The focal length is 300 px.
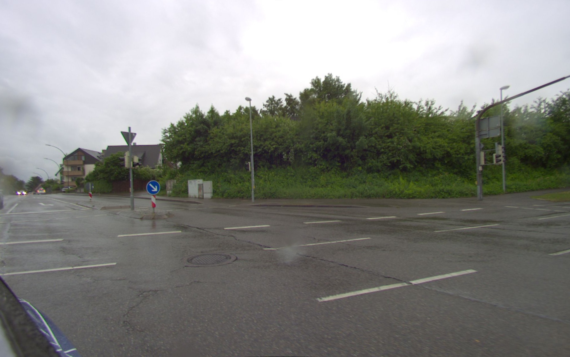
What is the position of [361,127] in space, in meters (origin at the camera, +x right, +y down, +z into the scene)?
(6.60, -3.98, 24.29)

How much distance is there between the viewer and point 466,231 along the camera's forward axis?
896 centimetres

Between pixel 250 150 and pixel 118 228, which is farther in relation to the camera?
pixel 250 150

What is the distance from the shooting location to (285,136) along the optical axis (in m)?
27.0

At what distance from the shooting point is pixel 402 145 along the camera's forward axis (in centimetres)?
2434

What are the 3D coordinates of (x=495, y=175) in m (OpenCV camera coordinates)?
(18.76, -0.12, 25.86)

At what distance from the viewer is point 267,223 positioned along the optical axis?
35.9ft

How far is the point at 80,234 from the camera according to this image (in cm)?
868

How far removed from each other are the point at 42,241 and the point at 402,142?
2321cm

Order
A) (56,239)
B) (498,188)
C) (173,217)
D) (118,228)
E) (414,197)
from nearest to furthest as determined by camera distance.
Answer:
(56,239)
(118,228)
(173,217)
(414,197)
(498,188)

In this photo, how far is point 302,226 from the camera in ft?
33.7

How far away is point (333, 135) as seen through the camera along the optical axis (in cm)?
2393

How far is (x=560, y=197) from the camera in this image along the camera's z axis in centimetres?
1986

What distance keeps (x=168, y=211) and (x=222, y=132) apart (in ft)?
47.7

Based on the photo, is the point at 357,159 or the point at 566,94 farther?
the point at 566,94

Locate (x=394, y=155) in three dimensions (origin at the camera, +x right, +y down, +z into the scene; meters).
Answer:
(9.45, -1.79, 24.64)

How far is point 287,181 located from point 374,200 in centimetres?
728

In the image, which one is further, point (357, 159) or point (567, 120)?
point (567, 120)

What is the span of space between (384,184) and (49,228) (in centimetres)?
2058

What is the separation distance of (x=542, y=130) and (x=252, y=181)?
29433 mm

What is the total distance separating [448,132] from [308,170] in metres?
13.6

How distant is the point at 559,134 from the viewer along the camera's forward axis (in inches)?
1155

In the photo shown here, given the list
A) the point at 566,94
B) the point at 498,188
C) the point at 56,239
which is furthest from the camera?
the point at 566,94
